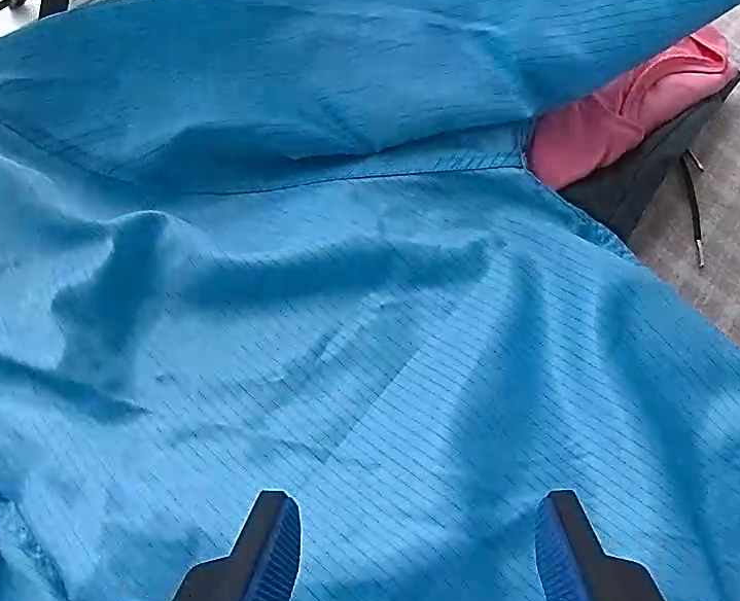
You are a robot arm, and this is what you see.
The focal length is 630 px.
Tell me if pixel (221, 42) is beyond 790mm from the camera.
Nope.
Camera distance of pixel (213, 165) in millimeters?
337mm.
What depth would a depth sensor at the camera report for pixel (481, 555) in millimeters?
240mm.
